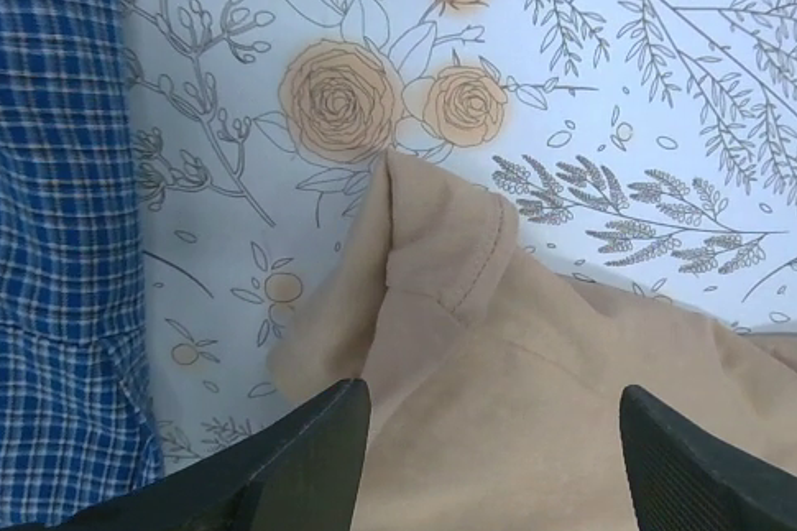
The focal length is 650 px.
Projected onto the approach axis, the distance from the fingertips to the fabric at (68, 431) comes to 1.7 cm.
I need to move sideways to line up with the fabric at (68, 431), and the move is 13.1 cm to the left.
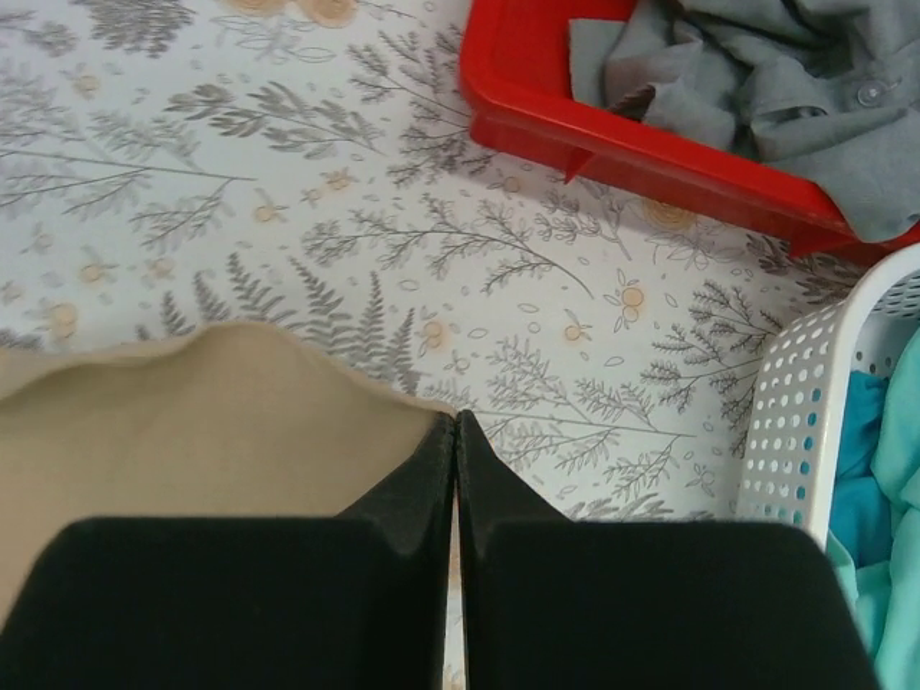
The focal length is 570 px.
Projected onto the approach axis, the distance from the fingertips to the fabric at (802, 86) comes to 19.5 cm.
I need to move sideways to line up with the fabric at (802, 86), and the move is 16.9 cm to the right.
